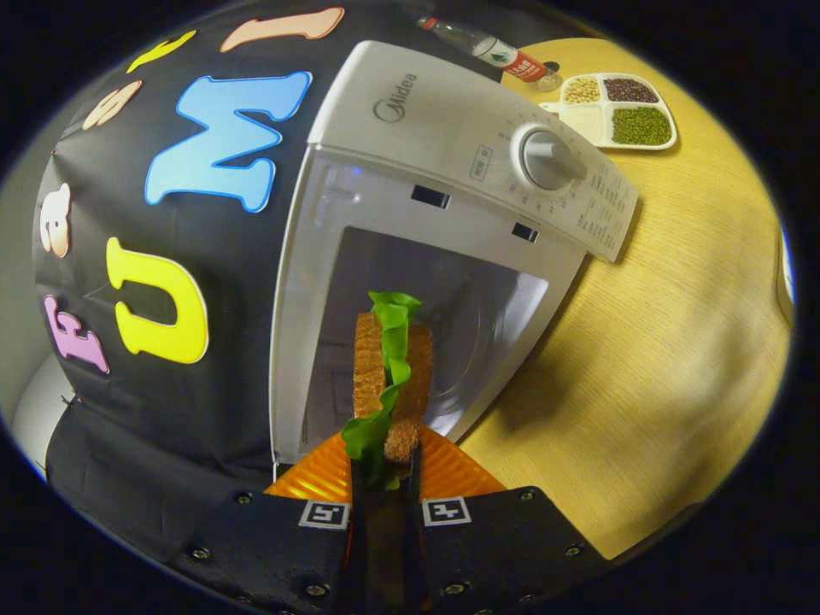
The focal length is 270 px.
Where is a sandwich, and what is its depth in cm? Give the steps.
Position in the image: (391, 360)
Edges: (353, 387), (428, 396)
Apparent span = √((428 − 353)² + (396 − 387)²) = 76 px
Actual span ≈ 3.5 cm
Depth = focal length × actual span / apparent span = 270 × 3.5 / 76 = 12.4 cm
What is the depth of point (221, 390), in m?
0.559
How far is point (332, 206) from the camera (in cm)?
12.4
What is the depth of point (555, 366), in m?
0.231
